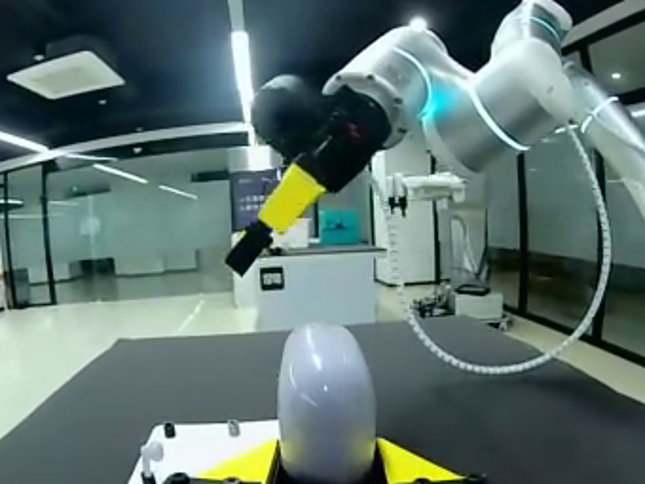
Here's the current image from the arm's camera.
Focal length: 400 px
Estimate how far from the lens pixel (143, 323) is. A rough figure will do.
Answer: ~11 feet.
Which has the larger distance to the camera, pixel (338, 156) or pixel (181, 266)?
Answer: Pixel (181, 266).
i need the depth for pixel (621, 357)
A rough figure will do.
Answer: ~7 feet.
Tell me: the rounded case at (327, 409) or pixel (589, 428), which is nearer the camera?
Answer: The rounded case at (327, 409).
